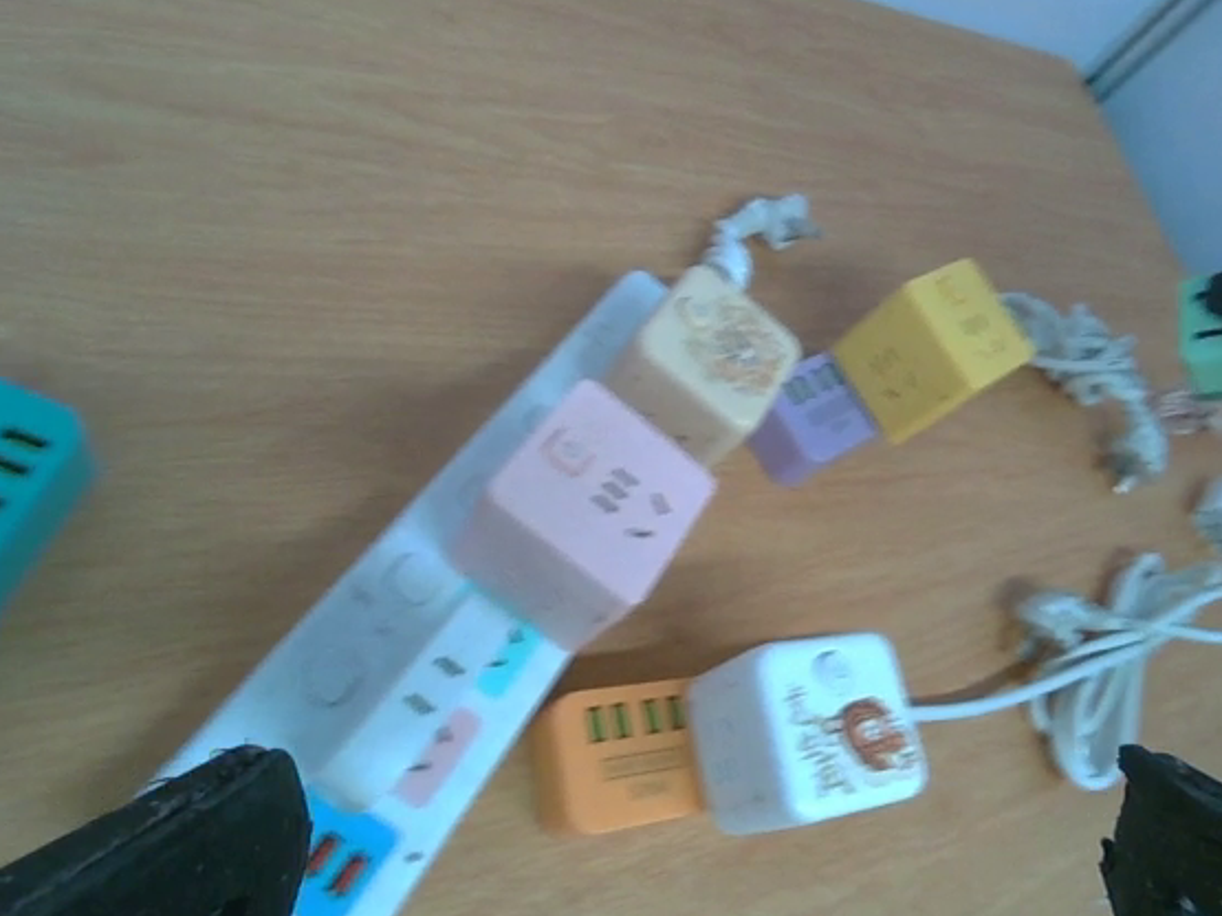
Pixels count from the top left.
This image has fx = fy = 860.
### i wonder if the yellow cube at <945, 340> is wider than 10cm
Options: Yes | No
No

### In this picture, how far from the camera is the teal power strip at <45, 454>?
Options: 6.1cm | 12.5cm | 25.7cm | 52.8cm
25.7cm

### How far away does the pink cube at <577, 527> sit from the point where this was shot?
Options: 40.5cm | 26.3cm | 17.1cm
26.3cm

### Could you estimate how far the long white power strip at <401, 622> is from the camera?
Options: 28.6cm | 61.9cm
28.6cm

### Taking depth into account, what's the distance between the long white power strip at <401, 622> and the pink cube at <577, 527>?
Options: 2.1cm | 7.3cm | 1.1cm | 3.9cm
7.3cm

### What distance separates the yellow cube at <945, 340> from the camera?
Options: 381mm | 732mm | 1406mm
381mm

